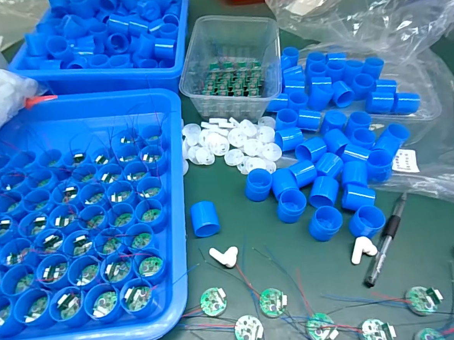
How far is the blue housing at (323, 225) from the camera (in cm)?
32.9
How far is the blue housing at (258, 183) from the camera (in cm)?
35.6
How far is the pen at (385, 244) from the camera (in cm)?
33.0
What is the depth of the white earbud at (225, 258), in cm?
31.5
